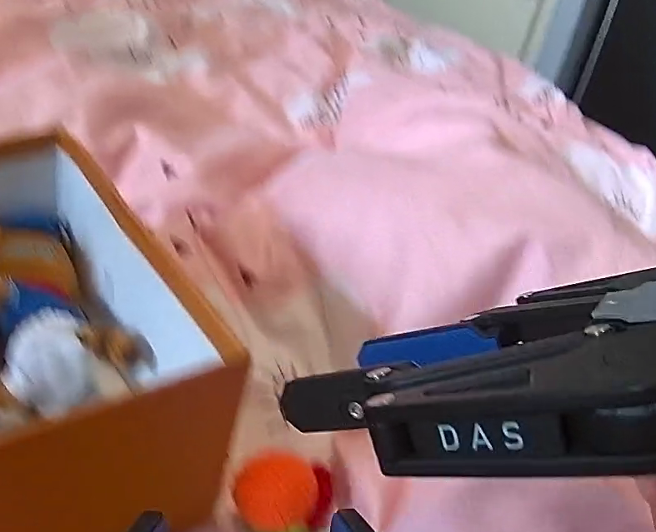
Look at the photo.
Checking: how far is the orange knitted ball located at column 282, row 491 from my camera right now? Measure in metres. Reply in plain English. The orange knitted ball located at column 282, row 491 is at a depth of 0.282 metres.
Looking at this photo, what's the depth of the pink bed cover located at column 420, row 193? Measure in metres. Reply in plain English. The pink bed cover located at column 420, row 193 appears at a camera distance of 0.379 metres.
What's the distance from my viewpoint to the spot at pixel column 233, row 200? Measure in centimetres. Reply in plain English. Relative to the camera, the spot at pixel column 233, row 200 sits at a depth of 50.4 centimetres.
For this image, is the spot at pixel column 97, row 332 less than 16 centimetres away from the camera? no
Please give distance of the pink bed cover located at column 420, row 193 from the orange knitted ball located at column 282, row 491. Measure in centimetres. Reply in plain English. The distance from the pink bed cover located at column 420, row 193 to the orange knitted ball located at column 282, row 491 is 19.6 centimetres.
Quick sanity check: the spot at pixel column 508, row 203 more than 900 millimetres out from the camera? no
